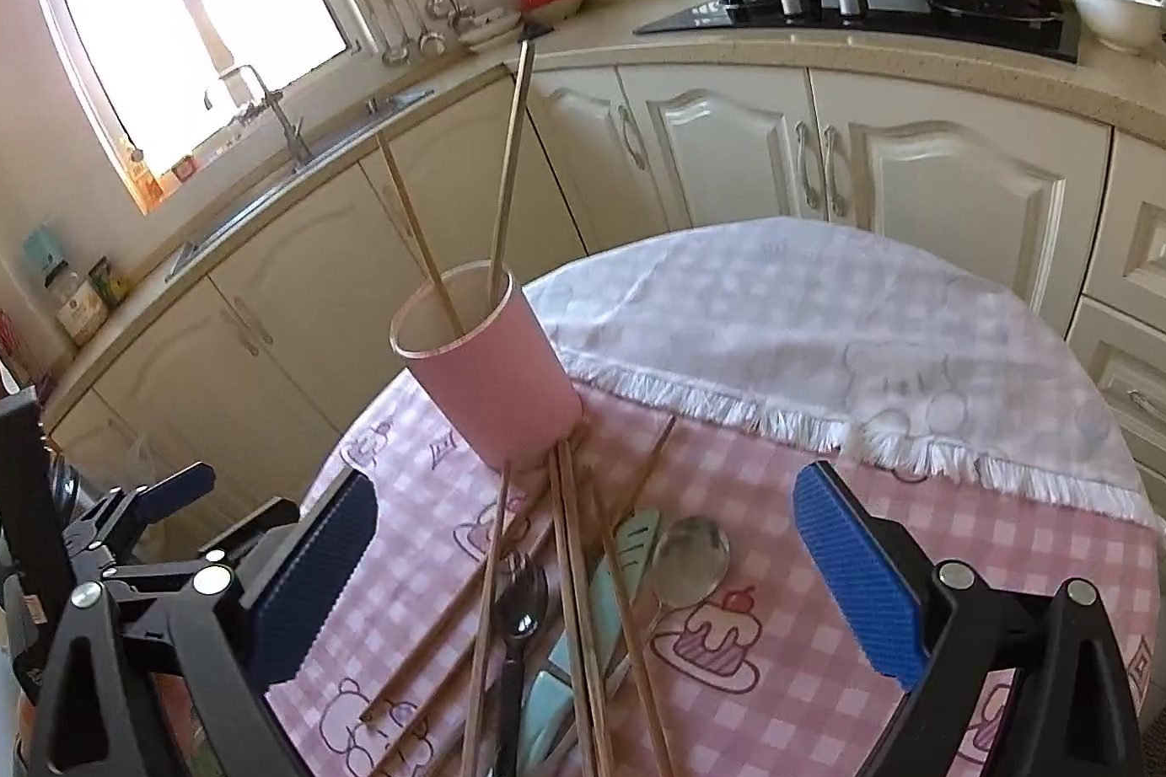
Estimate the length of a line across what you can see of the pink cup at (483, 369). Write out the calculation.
Physical span ≈ 7.5 cm
Edge pixels: (436, 404), (541, 328)
Apparent span = sqrt((541 - 436)^2 + (404 - 328)^2) = 130 px
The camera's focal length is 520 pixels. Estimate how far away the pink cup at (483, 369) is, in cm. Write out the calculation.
Depth = focal length * physical span / apparent span = 520 * 7.5 / 130 = 30.0 cm
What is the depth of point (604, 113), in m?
1.010
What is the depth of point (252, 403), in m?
1.059
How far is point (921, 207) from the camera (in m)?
0.568
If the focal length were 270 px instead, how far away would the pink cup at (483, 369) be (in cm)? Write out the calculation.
Depth = focal length * physical span / apparent span = 270 * 7.5 / 130 = 15.6 cm
